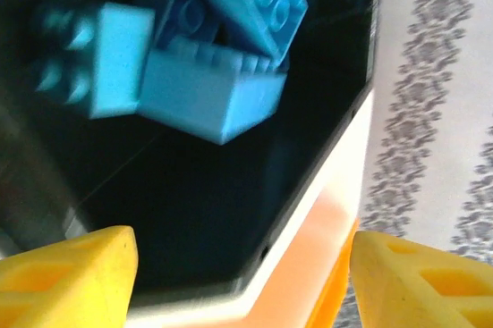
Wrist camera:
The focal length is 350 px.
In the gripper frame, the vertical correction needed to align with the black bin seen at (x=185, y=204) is 0.021 m down.
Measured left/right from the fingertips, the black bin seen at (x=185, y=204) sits 0.024 m left.
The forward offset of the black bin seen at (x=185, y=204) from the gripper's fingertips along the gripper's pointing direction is 0.041 m.
